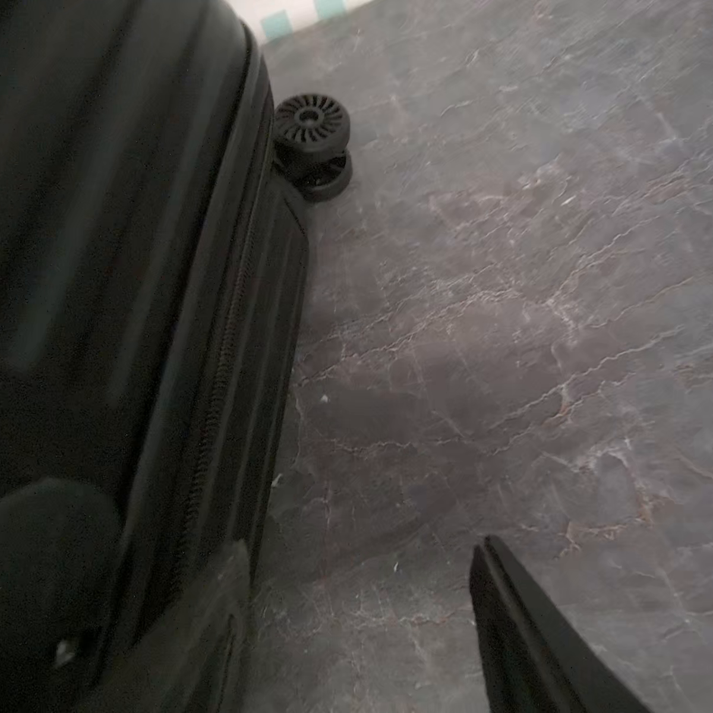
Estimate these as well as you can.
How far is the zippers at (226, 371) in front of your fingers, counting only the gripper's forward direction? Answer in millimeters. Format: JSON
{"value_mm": 79}
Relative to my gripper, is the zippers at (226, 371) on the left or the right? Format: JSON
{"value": "left"}
